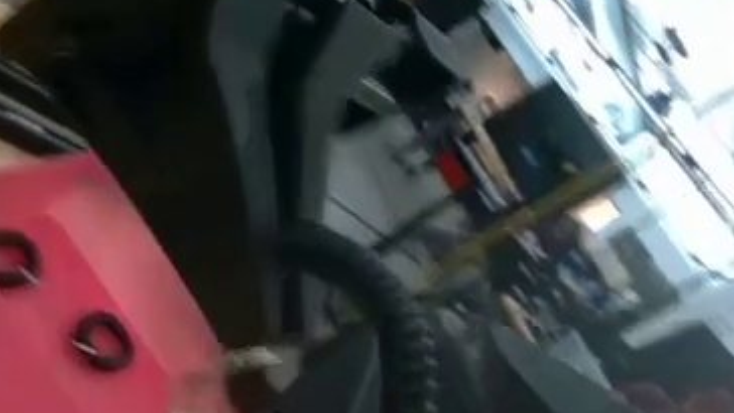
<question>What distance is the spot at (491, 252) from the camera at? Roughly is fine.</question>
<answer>Maybe 3.3 m.</answer>
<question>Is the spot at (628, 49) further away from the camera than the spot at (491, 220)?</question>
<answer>Yes.</answer>
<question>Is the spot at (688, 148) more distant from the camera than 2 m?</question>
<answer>Yes.</answer>
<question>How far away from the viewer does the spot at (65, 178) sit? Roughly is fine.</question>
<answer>0.5 m.</answer>
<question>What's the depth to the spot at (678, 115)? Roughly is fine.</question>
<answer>It's roughly 4.0 m from the lens.</answer>
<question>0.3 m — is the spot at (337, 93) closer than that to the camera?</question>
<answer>Yes.</answer>
